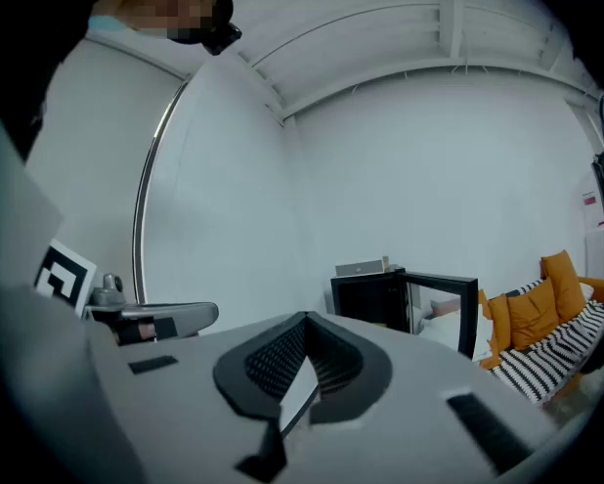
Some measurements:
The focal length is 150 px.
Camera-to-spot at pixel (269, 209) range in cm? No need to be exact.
99 cm
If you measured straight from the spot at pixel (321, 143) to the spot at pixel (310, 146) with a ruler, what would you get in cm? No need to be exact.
11 cm
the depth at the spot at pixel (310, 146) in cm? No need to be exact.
128 cm
